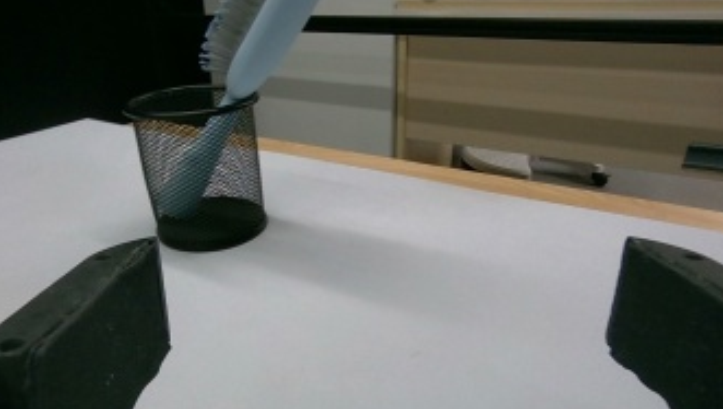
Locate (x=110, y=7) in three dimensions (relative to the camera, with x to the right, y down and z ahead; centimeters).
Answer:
(-78.6, -61.5, 147.4)

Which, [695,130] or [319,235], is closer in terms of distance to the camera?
[319,235]

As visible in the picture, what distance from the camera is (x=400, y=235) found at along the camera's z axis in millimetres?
347

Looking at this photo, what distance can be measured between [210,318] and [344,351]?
0.258 feet

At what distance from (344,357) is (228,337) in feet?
0.204

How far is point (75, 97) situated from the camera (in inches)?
57.09

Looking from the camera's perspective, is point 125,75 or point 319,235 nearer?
point 319,235

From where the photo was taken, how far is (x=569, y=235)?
0.344 metres

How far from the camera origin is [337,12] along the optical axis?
1.495 m

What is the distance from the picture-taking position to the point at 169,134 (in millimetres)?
290

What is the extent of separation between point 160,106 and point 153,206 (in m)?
0.075

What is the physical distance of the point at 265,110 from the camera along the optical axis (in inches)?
68.88

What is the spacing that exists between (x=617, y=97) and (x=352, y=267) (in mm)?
1220

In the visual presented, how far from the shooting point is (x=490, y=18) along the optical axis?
3.466 feet

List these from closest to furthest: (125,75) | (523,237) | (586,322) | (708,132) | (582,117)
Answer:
1. (586,322)
2. (523,237)
3. (708,132)
4. (582,117)
5. (125,75)

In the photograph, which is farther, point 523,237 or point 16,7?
point 16,7

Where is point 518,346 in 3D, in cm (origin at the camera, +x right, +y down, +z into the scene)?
(7.9, 7.1, 23.7)

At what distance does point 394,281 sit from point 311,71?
1.423 metres

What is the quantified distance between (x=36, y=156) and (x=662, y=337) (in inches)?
24.01

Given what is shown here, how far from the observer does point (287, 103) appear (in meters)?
1.699

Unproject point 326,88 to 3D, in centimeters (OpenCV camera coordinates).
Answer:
(-11.9, -38.8, 161.3)

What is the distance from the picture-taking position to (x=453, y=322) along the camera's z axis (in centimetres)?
25.5

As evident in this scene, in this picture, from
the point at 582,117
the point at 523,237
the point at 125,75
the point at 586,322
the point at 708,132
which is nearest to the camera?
the point at 586,322
